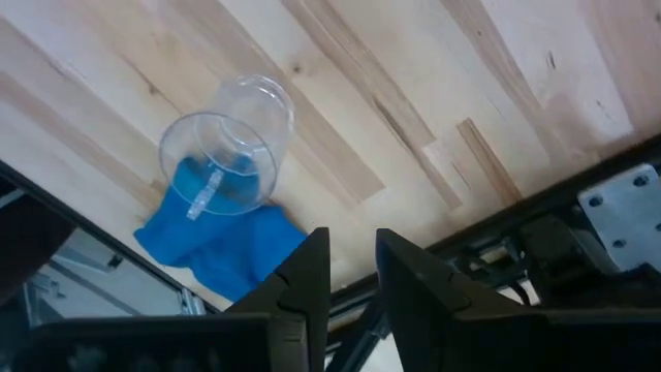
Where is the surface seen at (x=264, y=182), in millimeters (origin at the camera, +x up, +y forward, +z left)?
(2, 302, 58)

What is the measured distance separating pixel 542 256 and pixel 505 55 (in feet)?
0.47

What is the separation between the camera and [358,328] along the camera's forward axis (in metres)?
0.31

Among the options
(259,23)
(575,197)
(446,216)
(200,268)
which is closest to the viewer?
(259,23)

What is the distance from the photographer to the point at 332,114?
0.859 ft

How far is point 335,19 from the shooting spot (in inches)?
8.86

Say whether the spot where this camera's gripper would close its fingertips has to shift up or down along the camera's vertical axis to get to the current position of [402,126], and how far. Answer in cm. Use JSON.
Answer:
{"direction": "up", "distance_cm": 6.4}

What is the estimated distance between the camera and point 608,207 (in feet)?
0.84

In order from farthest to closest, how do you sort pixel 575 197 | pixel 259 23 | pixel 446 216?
pixel 446 216 → pixel 575 197 → pixel 259 23

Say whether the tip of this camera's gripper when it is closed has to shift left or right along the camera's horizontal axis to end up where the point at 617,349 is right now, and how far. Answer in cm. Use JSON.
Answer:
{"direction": "right", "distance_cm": 2.1}

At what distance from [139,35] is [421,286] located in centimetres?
26.7

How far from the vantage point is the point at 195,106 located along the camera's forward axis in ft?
0.88

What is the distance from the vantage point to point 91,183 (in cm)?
32.4

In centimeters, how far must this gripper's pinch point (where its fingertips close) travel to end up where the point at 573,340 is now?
7.5

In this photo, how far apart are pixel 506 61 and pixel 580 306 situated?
6.32 inches

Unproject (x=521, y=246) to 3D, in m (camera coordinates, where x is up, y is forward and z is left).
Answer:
(-0.051, 0.275, -0.158)

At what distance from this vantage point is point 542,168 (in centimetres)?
26.9

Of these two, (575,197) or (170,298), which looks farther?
(170,298)

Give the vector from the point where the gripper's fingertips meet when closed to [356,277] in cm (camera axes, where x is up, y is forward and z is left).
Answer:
(-8.0, 24.8, -1.8)

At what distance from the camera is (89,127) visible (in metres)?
0.29

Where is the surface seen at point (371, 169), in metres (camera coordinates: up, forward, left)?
(0.012, 0.285, -0.035)

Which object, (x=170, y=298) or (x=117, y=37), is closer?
(x=117, y=37)

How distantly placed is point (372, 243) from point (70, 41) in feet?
0.98

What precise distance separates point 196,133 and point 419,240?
0.733 ft

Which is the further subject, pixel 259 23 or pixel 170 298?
pixel 170 298

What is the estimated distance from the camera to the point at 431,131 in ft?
0.86

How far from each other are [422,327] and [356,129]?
209mm
